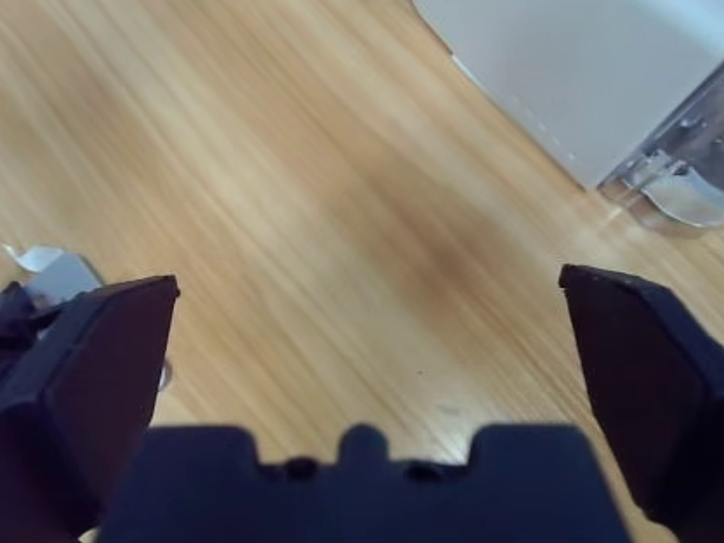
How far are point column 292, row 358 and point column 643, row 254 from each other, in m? roughly 0.226 m
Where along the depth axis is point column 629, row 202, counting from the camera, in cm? roughly 32.3 cm
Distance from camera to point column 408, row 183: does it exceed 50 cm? no
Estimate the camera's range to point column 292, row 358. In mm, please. roughly 322 mm
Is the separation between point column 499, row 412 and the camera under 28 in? yes
